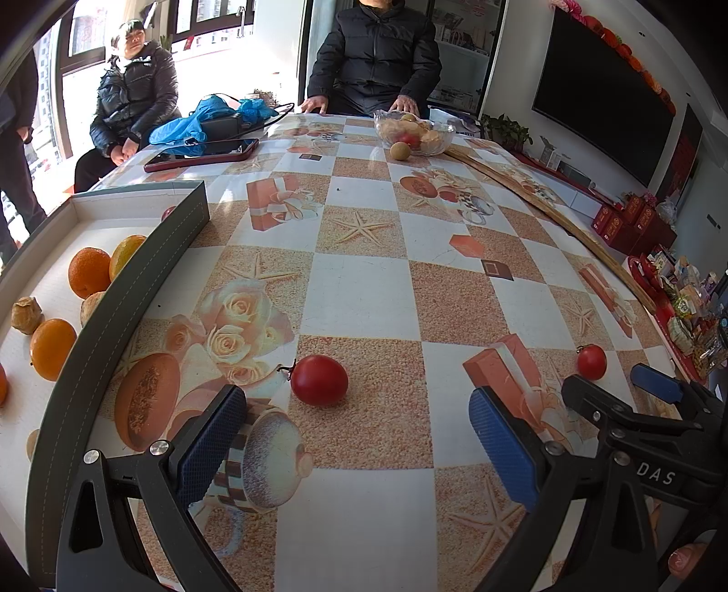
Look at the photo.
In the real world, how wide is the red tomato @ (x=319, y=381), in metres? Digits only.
0.023

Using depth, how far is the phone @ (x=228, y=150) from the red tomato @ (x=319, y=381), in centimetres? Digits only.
33.4

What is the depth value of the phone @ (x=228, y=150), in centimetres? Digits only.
29.1

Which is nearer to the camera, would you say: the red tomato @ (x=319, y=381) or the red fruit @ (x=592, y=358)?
red tomato

